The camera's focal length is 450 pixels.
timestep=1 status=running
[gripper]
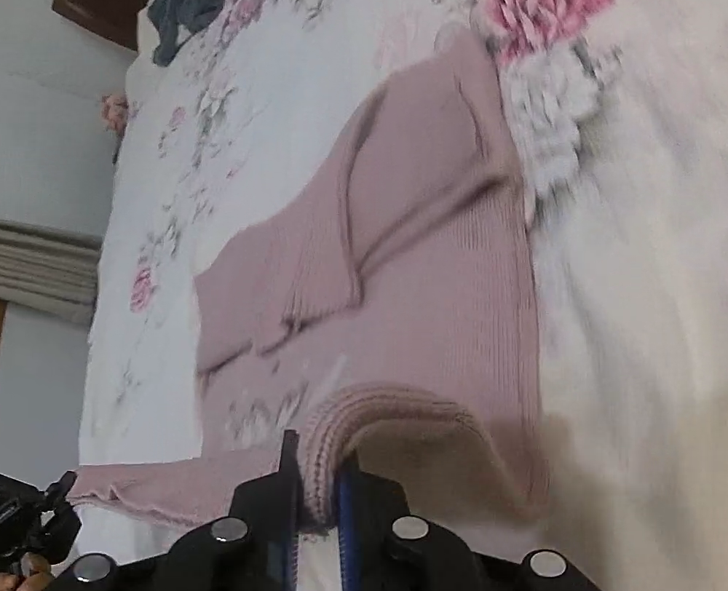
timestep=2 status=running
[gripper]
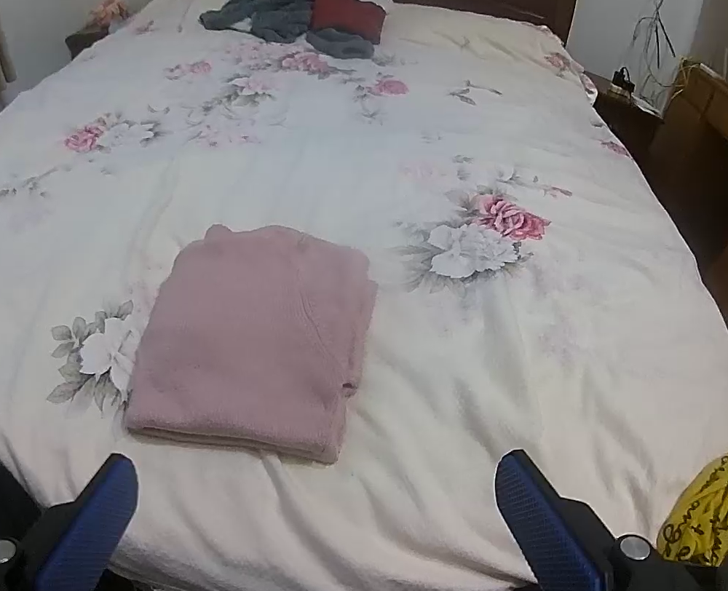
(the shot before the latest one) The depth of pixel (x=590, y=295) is 21.4 cm.
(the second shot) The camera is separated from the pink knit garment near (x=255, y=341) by 46.8 cm.
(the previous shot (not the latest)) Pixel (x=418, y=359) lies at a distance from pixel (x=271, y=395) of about 19.2 cm.
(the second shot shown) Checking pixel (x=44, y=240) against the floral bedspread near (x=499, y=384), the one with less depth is the floral bedspread near (x=499, y=384).
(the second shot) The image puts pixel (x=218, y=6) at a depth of 130.6 cm.
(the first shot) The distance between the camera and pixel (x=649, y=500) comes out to 15.8 cm.
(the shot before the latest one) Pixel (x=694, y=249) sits 17.5 cm from the camera.
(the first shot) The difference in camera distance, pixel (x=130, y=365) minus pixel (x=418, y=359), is 46.0 cm.
